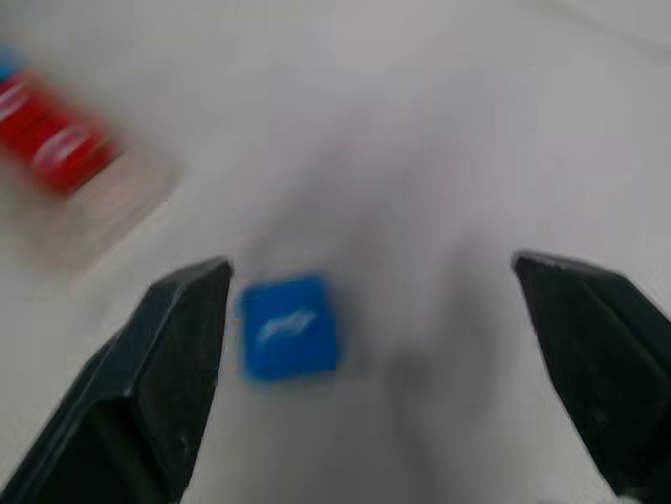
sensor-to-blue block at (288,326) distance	5 in
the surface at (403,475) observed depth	4 in
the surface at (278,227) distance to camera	6 in
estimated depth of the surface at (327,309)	5 in
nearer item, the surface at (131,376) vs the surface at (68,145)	The surface at (131,376)
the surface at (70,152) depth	7 in
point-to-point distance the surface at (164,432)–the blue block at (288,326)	3 in
